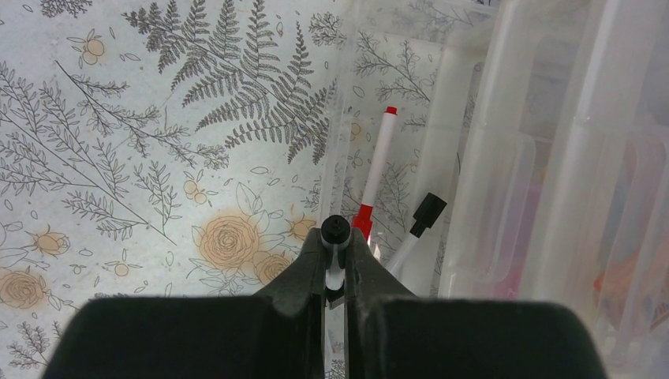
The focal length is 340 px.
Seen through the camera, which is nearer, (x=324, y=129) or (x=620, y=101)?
(x=620, y=101)

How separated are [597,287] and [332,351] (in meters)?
0.112

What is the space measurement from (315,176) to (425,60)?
120 mm

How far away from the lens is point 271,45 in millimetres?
235

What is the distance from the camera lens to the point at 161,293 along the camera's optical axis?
0.249m

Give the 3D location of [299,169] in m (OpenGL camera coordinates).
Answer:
(-0.028, 0.018, -0.252)

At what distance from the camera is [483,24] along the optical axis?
25.4 cm

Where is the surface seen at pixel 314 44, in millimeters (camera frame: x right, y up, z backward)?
(-16, 105, -240)

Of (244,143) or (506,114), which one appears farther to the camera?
(244,143)

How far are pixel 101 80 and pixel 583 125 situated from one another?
0.883 ft

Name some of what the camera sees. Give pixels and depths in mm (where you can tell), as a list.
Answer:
- white marker (336, 231): 125 mm
- red-capped marker (377, 169): 244 mm
- clear tray (347, 118)

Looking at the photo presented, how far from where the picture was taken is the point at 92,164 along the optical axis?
22.7cm

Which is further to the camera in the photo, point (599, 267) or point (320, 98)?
point (320, 98)

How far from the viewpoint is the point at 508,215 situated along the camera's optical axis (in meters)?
0.173

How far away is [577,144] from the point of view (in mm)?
131

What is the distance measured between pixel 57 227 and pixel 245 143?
0.139 metres

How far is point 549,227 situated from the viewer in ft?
0.446

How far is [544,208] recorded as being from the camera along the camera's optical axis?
13.8 cm
